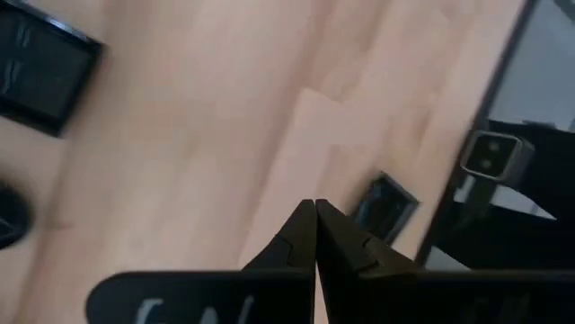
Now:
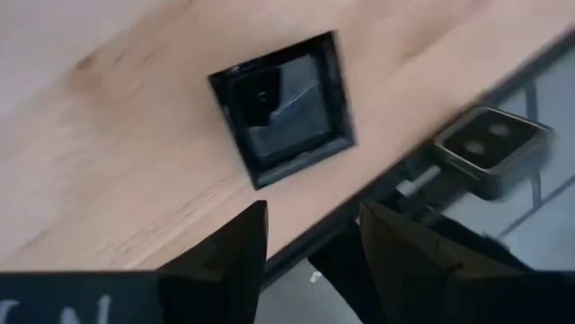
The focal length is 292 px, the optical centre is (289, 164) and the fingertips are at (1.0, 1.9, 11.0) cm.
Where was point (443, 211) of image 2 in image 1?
[490, 201]
